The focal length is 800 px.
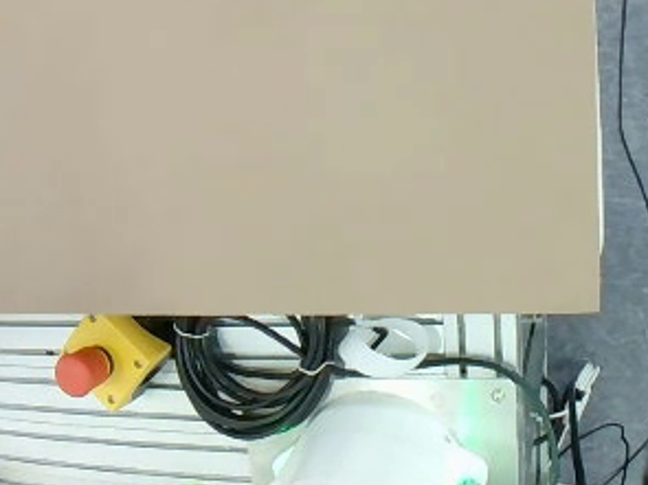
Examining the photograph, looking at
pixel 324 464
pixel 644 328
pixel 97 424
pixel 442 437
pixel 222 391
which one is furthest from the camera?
pixel 644 328

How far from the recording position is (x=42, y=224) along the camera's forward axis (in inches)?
22.43

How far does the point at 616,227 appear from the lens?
1273mm

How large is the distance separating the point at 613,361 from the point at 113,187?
1.033 meters

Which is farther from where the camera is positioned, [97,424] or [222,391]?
[97,424]

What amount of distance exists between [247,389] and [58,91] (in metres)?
0.294

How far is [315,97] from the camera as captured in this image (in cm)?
49.1

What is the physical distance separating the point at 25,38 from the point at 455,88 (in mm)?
319

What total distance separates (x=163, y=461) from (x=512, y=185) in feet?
1.505

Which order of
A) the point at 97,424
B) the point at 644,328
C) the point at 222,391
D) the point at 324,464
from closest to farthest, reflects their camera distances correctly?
the point at 324,464, the point at 222,391, the point at 97,424, the point at 644,328

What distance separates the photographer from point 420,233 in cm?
48.5

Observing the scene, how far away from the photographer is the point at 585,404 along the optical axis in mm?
1288

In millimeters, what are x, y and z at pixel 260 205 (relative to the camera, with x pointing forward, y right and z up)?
(514, -42, 24)

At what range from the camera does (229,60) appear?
504 millimetres

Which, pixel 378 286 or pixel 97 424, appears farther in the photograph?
pixel 97 424

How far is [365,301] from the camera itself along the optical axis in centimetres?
50.4

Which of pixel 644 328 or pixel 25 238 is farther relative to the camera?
pixel 644 328

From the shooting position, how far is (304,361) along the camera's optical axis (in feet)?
2.084

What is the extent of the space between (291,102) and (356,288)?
12.6 cm

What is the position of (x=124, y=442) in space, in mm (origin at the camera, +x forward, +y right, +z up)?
(751, -201, -194)

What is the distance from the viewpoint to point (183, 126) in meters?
0.521

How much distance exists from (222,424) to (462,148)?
1.096 feet

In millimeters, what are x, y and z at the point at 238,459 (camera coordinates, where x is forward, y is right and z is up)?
(714, -83, -199)
